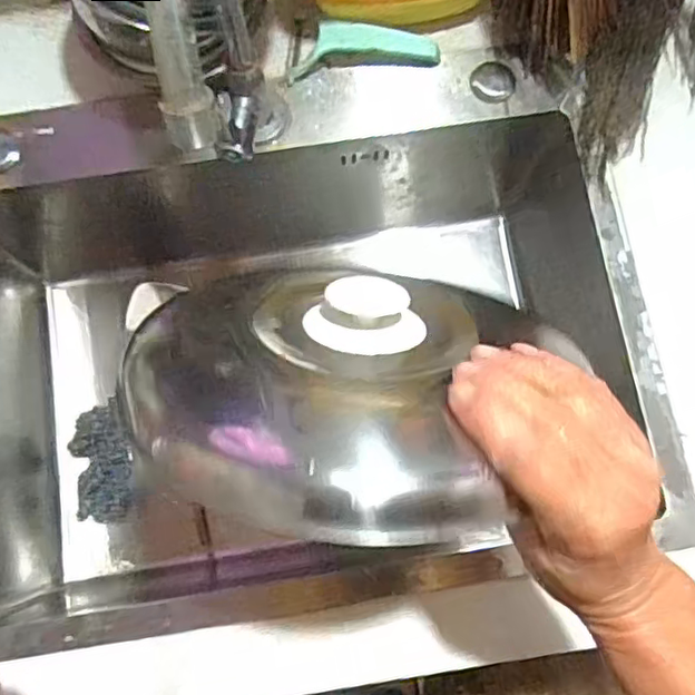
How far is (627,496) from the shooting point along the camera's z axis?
0.932 ft

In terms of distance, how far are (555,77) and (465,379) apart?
37.7cm

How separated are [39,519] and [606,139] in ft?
2.091

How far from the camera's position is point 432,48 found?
566 millimetres

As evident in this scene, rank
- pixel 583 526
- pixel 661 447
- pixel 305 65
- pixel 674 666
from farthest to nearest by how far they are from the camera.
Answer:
pixel 305 65 > pixel 661 447 > pixel 674 666 > pixel 583 526

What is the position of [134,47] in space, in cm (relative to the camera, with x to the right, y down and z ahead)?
(-16.4, -23.1, 52.9)

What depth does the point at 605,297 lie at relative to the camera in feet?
1.813

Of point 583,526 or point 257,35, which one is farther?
point 257,35

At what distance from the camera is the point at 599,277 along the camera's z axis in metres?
0.558

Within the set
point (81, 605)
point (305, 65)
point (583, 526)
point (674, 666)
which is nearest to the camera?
point (583, 526)

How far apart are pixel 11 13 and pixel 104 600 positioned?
0.548 meters

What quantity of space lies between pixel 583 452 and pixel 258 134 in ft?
1.276

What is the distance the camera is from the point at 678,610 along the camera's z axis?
1.069 ft

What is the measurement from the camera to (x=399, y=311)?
38.2cm

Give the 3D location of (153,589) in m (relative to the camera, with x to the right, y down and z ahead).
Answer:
(-0.198, 0.246, 0.700)

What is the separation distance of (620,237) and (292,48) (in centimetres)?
31.5

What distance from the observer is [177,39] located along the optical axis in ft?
0.909

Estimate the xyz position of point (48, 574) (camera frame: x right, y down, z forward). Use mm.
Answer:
(-291, 220, 670)

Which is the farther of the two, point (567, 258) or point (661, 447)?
point (567, 258)

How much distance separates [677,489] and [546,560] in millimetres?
259

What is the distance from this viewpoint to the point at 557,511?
0.281 meters

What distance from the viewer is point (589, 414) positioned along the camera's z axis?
0.306 meters

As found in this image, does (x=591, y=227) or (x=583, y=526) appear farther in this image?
(x=591, y=227)
